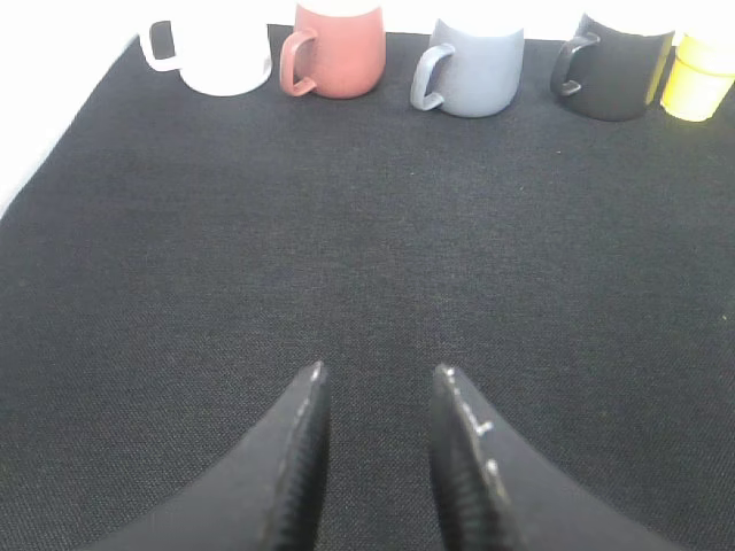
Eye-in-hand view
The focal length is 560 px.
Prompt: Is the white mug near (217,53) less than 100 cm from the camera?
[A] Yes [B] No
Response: A

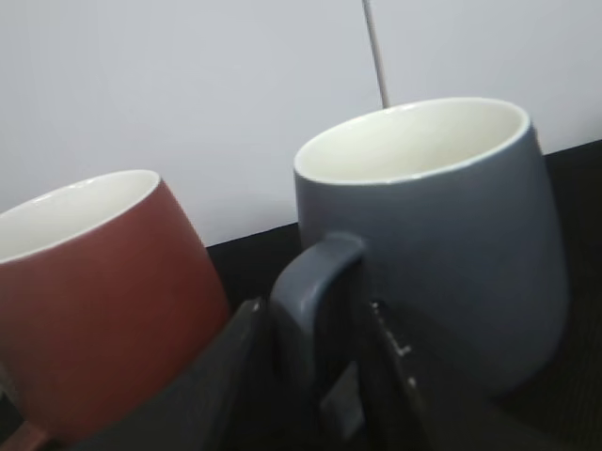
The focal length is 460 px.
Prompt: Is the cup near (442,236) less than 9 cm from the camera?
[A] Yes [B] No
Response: B

